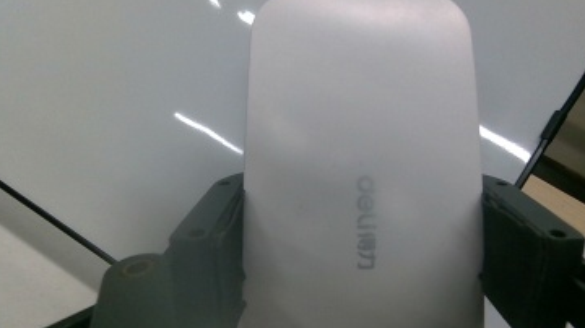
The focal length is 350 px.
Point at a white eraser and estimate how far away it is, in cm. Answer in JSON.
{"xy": [363, 220], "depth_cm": 8.5}
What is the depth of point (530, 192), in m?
0.396
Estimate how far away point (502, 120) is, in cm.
13.9
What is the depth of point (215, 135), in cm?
14.9
